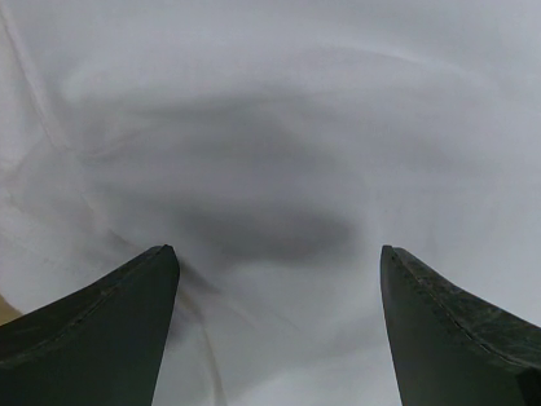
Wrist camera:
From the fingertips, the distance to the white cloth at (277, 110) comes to 4 cm.
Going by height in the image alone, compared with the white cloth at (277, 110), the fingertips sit lower.
